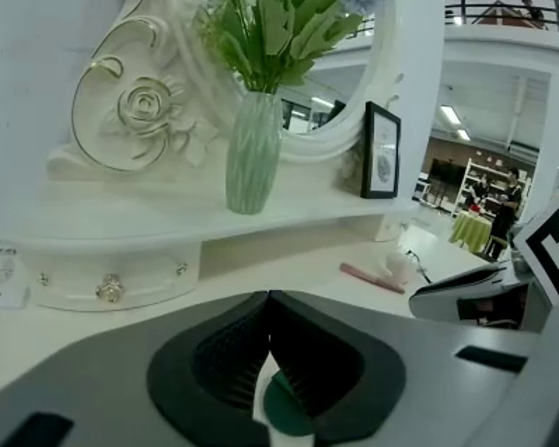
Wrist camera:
Measure the straight-line distance from the point at (440,49) to the point at (195,322). Answer in inches.
Answer: Approx. 51.1 inches
ok so the point at (233,114) and the point at (195,322), which one is further away from the camera in this shot
Answer: The point at (233,114)
distance camera the point at (357,230)
Answer in inches.
Answer: Approx. 19.3 inches
Find the distance between the point at (392,118) and the point at (171,337). Answer in inches.
Answer: Approx. 22.6 inches
Who's farther from the camera here, the point at (392,118) or the point at (171,337)?
Answer: The point at (392,118)
what depth is the point at (216,210) at
Answer in inches.
Answer: Approx. 8.7 inches
distance camera the point at (440,49)
Answer in inches.
Answer: Approx. 26.2 inches
